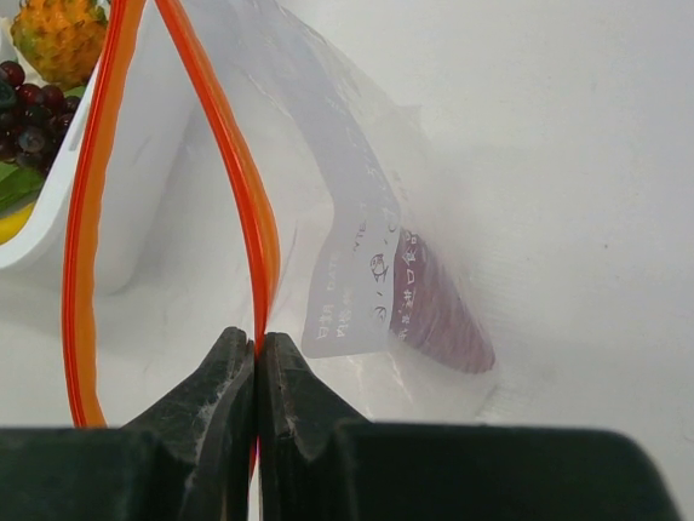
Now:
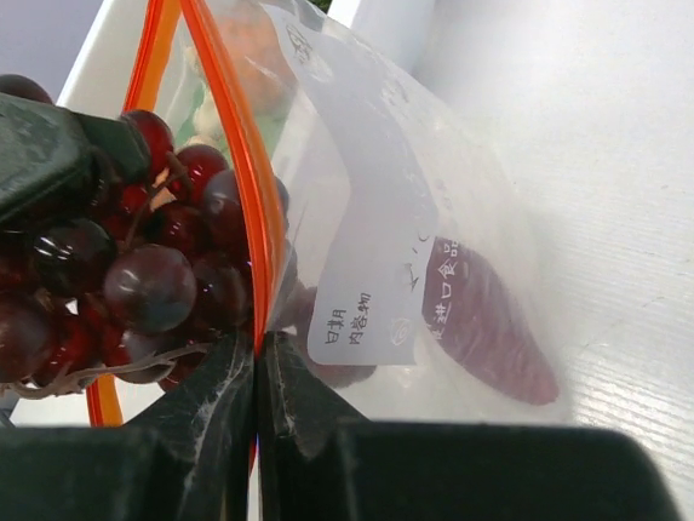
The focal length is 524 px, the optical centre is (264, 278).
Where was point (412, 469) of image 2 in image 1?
on the gripper
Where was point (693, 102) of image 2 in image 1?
[406, 90]
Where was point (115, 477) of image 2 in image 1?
on the gripper
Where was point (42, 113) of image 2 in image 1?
moved
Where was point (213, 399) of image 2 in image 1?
on the gripper
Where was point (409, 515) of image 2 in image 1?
on the gripper
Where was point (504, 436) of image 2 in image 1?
on the gripper
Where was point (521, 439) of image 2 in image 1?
on the gripper
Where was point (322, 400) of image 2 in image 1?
on the gripper
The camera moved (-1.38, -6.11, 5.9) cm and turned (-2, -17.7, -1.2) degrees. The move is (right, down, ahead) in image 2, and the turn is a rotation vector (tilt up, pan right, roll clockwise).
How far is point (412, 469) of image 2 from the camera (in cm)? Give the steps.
Match in image 1: it moves with the camera, so can't triangulate
Depth by eye ≈ 3.3 cm
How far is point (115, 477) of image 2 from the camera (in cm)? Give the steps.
Match in image 1: it moves with the camera, so can't triangulate
Depth by eye ≈ 3.6 cm
